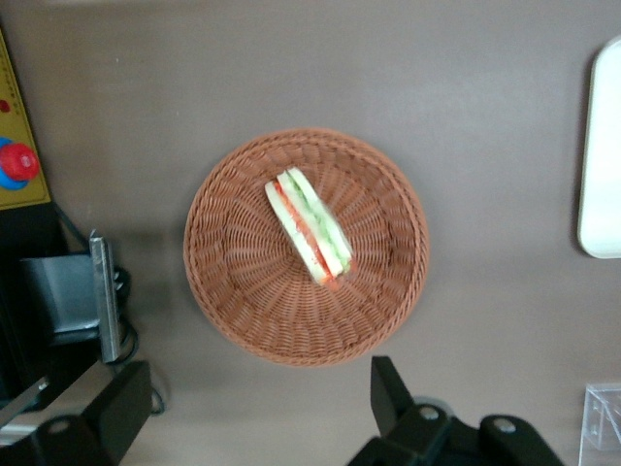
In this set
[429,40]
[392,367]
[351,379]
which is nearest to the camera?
[392,367]

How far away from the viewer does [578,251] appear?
0.50 m

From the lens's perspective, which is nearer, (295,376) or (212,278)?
(212,278)

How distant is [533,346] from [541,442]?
20.13 inches

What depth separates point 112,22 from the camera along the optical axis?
1.476 feet

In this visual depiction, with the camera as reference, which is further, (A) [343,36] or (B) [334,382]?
(B) [334,382]

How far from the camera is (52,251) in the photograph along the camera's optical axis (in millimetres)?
479

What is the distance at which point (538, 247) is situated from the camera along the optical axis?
49.8 cm

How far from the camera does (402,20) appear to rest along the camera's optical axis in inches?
17.46

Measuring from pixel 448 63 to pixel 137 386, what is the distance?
472 mm

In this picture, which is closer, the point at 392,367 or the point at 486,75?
the point at 392,367

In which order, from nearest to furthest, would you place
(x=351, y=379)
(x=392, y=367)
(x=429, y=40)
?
(x=392, y=367) → (x=429, y=40) → (x=351, y=379)

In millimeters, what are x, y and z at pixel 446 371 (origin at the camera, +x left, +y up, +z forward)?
(-191, -191, 537)

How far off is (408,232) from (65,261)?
0.41m

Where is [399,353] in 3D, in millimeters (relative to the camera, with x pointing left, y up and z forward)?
(-122, -164, 533)

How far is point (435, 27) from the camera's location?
444 mm

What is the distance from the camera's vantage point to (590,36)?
17.51 inches

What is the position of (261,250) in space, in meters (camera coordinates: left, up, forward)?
(0.067, -0.017, 0.489)

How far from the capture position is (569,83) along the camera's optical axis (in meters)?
0.46

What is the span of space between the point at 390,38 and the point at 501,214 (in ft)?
0.86

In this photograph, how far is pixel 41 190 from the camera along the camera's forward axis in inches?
18.32

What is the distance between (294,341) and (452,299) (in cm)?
22.3

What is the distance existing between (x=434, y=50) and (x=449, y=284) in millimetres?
297
